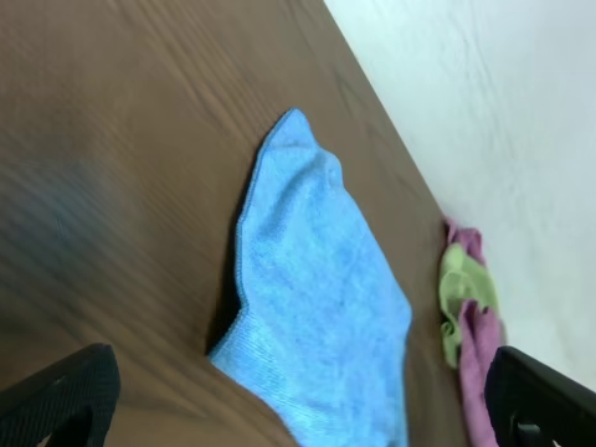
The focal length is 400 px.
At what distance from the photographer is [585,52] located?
21.66 inches

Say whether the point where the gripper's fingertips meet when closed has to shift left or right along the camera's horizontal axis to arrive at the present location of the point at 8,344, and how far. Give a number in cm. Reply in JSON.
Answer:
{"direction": "left", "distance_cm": 11.5}

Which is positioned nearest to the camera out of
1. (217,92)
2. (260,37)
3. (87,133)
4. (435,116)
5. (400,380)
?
(87,133)

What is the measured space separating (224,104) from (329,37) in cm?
28.4

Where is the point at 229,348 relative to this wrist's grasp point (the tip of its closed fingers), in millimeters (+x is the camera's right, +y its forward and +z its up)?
(-41, 148, -42)

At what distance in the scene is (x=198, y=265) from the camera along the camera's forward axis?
251 mm

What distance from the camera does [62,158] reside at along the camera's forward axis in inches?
7.69

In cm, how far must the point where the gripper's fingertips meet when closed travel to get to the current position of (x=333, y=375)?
26.4

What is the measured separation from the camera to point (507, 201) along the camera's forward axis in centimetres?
76.0

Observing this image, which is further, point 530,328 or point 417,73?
point 530,328

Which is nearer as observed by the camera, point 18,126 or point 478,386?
point 18,126

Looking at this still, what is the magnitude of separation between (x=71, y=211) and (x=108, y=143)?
4.6 centimetres

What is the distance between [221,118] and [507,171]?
0.59 metres

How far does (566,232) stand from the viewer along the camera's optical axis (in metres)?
0.79

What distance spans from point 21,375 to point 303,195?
0.23 metres

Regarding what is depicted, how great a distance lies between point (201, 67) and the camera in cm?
29.8

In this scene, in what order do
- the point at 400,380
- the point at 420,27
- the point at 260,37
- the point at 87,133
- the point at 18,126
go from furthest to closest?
the point at 420,27 → the point at 400,380 → the point at 260,37 → the point at 87,133 → the point at 18,126

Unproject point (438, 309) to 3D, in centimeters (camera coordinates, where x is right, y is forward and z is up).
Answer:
(22.2, 63.4, -13.6)

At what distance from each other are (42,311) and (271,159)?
202 mm

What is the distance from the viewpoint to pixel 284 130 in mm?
360

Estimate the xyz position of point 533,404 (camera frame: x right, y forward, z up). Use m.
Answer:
(0.045, 0.077, -0.035)

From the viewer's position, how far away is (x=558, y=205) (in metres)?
0.74

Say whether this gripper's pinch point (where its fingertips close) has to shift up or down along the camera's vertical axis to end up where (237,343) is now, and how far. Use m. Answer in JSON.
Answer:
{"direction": "down", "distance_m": 0.040}

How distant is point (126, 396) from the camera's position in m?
0.19

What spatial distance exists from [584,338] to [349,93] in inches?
36.79

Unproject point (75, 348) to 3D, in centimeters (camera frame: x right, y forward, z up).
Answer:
(-10.0, 18.0, -5.6)

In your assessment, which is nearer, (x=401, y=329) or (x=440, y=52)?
(x=401, y=329)
